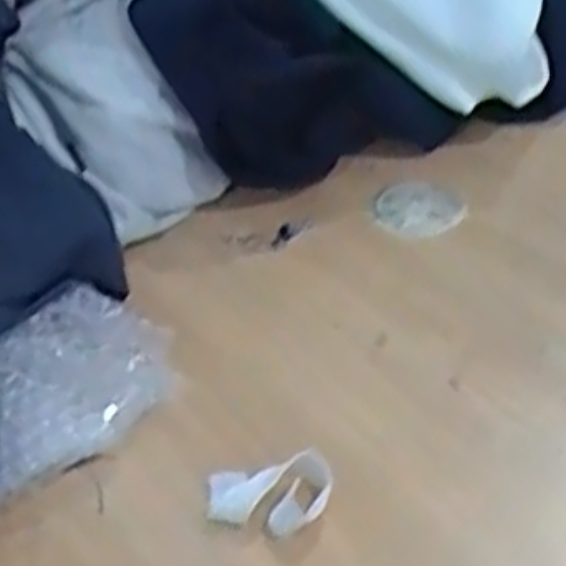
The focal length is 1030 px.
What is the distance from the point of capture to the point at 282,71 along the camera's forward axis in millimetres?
697

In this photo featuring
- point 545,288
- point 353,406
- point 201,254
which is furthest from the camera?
point 201,254

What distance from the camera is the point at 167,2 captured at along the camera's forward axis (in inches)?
27.90

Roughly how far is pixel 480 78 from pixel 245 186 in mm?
184

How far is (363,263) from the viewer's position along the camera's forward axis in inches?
26.12

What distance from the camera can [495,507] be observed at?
1.647ft

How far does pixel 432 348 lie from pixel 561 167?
0.688 feet

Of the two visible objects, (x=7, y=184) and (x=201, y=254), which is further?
(x=201, y=254)

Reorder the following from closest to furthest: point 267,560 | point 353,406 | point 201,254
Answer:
point 267,560 → point 353,406 → point 201,254

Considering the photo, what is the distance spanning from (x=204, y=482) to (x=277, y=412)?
5.7cm

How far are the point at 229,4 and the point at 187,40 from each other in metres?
0.036

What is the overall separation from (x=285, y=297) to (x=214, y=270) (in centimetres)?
5.7

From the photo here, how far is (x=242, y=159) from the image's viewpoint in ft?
2.392

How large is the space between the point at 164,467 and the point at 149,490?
14mm

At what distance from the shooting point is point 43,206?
61.1cm

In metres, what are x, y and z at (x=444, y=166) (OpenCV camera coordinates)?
(0.116, -0.084, 0.736)

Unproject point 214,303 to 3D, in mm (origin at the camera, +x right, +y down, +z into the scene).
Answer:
(-41, 13, 641)

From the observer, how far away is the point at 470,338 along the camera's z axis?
23.44 inches

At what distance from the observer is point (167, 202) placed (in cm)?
72.4

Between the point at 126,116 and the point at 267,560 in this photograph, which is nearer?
the point at 267,560

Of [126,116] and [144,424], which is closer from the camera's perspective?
[144,424]

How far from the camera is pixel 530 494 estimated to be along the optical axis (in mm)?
504

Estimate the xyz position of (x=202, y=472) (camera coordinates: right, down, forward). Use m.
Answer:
(-0.041, 0.098, 0.543)
